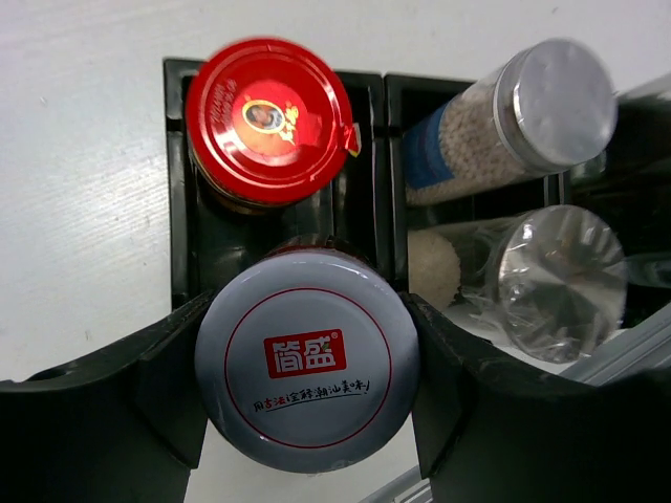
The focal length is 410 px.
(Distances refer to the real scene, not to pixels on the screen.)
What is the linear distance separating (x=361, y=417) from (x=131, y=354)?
0.186 feet

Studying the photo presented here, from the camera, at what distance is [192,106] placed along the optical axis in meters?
0.149

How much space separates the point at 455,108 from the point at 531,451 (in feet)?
0.627

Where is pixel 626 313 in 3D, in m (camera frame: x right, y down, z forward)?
(0.240, 0.047, 0.327)

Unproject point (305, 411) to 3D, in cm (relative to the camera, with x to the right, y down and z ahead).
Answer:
(-0.5, 3.9, 10.3)

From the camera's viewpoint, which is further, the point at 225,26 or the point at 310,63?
the point at 225,26

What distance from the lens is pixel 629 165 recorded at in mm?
263

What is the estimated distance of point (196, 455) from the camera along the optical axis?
0.115 m

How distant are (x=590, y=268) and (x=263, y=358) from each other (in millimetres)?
149

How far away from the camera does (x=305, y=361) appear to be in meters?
0.103

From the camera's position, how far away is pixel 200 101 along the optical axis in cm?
14.8

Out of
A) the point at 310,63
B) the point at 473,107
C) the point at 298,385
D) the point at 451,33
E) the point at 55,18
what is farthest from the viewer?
the point at 451,33

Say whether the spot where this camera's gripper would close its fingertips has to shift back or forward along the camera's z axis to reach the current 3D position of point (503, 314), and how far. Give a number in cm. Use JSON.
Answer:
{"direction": "forward", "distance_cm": 1.9}

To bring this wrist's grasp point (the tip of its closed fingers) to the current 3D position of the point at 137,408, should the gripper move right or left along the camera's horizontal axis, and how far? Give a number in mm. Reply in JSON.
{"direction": "left", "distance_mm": 32}

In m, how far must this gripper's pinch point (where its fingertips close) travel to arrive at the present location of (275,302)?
0.049

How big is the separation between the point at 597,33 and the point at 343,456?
0.443 metres

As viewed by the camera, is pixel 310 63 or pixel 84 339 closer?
pixel 310 63

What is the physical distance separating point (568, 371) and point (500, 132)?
0.276 meters

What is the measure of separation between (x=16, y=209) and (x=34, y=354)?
0.302ft

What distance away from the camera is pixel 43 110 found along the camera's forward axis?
0.845 feet

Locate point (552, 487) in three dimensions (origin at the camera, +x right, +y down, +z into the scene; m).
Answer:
(0.030, 0.031, 0.055)

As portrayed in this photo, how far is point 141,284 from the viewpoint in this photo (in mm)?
273

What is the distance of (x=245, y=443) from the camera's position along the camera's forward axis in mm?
105

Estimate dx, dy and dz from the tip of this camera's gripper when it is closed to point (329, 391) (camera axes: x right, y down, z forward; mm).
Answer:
(6, 17, -46)

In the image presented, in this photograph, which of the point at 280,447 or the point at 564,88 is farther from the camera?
the point at 564,88

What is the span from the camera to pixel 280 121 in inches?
6.12

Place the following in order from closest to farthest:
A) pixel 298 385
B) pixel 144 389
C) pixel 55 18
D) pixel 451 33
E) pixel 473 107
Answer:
1. pixel 144 389
2. pixel 298 385
3. pixel 473 107
4. pixel 55 18
5. pixel 451 33
